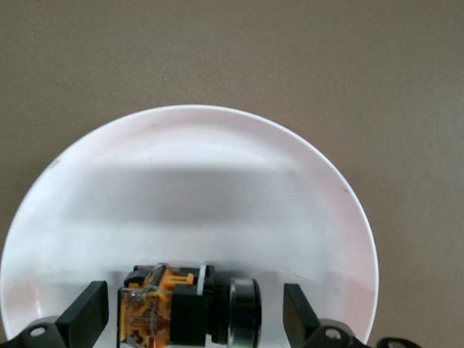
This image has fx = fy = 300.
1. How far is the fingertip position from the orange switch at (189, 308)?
2.7 cm
